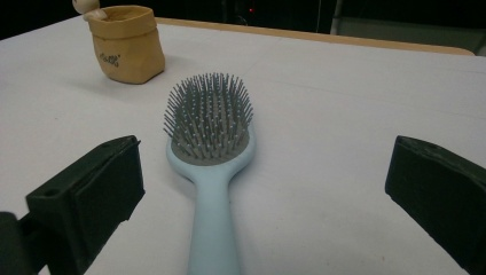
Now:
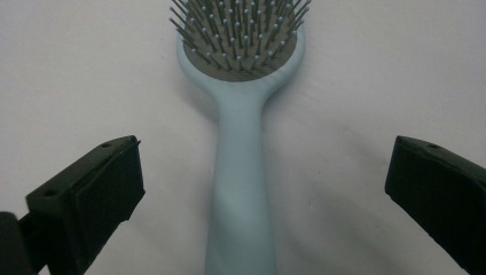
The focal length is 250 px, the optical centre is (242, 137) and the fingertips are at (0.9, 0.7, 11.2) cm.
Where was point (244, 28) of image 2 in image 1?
[212, 129]
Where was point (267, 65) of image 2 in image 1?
[230, 154]
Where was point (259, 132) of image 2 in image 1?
[227, 201]
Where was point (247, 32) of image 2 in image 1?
[213, 131]
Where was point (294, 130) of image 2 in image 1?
[254, 199]
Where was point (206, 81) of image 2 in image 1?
[187, 167]
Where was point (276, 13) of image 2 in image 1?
[232, 119]
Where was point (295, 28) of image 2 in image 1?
[246, 126]
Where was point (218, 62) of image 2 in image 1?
[195, 153]
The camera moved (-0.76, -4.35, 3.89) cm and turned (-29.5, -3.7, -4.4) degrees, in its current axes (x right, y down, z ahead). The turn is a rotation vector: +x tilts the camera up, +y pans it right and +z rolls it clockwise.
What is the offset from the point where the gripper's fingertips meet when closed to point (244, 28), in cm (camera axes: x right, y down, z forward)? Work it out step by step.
Match in image 1: (212, 129)
Lens distortion: small
Corrected for the turn = (212, 129) rotated by (29.5, 3.7, 4.4) degrees = (231, -17)
Disparity in y = -17 - 28 = -45 px
Pixels from centre = -17 - 137 = -154 px
Depth = (focal length × move down - pixels from centre × move ahead) / disparity = (250 × (-4.35) - (-154) × 3.89) / (-45) = (-1087.5 - (-599.06)) / (-45) = -488.44 / (-45) = 10.9 cm
Right of the camera = (x - centre x) × depth / focal length = (244 - 242) × 10.9 / 250 = 0.1 cm
Down from the camera = (y - centre y) × depth / focal length = (28 - 137) × 10.9 / 250 = -4.8 cm
Offset = (right, down, depth) - fingertips = (0.1, -4.8, 10.9) - (0.9, 0.7, 11.2) = (-0.8, -5.5, -0.3) cm
Between the fingers? no
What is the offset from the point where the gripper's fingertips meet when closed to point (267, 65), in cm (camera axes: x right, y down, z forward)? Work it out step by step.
Match in image 1: (230, 154)
Lens distortion: small
Corrected for the turn = (230, 154) rotated by (29.5, 3.7, 4.4) degrees = (250, 17)
Disparity in y = 17 - 65 = -48 px
Pixels from centre = 17 - 137 = -120 px
Depth = (focal length × move down - pixels from centre × move ahead) / disparity = (250 × (-4.35) - (-120) × 3.89) / (-48) = (-1087.5 - (-466.8)) / (-48) = -620.7 / (-48) = 12.9 cm
Right of the camera = (x - centre x) × depth / focal length = (267 - 242) × 12.9 / 250 = 1.3 cm
Down from the camera = (y - centre y) × depth / focal length = (65 - 137) × 12.9 / 250 = -3.7 cm
Offset = (right, down, depth) - fingertips = (1.3, -3.7, 12.9) - (0.9, 0.7, 11.2) = (0.4, -4.4, 1.7) cm
Between the fingers? no
